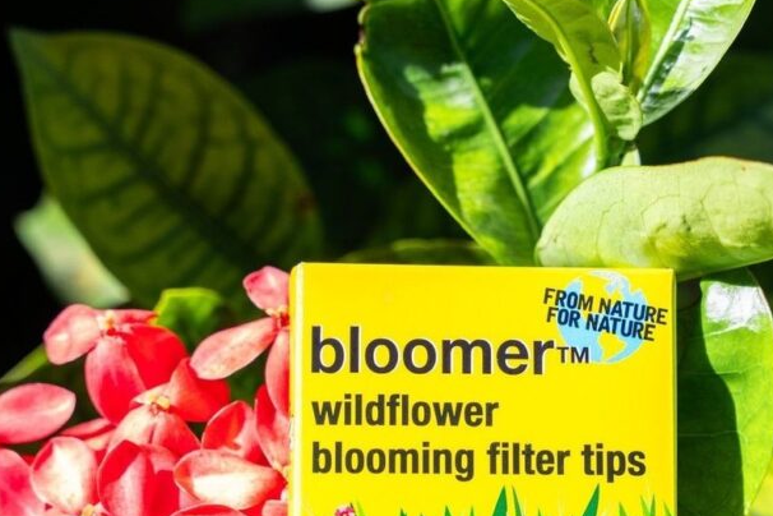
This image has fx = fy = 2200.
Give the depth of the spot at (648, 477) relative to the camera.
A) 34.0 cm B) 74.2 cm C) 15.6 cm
A)
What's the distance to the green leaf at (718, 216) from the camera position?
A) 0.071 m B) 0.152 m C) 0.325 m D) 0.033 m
C)
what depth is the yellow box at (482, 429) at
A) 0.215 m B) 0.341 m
B)
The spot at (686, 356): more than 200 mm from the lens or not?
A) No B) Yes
B)
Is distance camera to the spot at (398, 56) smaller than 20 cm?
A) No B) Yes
A)
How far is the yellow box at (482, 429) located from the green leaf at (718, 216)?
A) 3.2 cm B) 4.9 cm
B)
